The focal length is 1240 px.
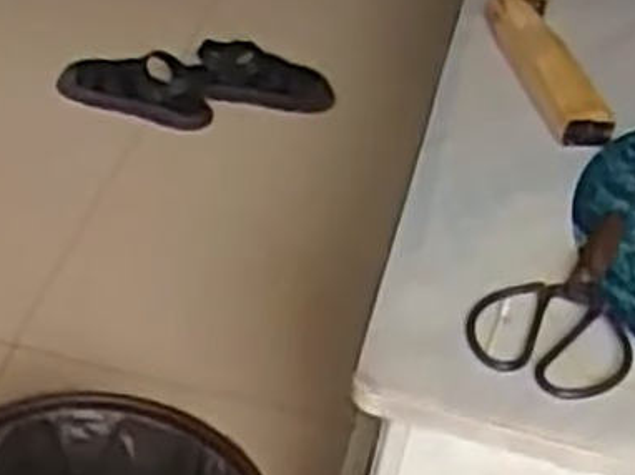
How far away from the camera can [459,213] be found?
2.996 feet

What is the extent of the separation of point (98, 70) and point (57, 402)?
0.90 m

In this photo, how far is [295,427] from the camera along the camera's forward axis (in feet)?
4.42

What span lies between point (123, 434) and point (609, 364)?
0.33 meters

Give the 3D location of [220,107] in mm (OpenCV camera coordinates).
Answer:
(-135, -181, 1705)

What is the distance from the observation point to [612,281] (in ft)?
2.80

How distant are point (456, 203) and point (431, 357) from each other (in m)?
0.20

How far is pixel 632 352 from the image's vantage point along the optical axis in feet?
2.60

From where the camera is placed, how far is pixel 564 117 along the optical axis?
0.99 meters

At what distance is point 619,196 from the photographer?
947 mm

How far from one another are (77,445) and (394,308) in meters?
0.26

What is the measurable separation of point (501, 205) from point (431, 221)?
0.185 feet

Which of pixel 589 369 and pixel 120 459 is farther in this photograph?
pixel 120 459

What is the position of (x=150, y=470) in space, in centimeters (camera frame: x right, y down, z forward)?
(-11.8, 16.4, 87.2)

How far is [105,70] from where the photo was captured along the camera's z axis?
65.97 inches

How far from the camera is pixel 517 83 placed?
1.03 meters

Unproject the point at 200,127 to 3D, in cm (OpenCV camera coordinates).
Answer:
(-16.1, -15.2, 168.6)

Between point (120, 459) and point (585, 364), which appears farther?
point (120, 459)

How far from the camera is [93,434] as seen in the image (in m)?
0.87

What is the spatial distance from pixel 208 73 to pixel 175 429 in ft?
2.95
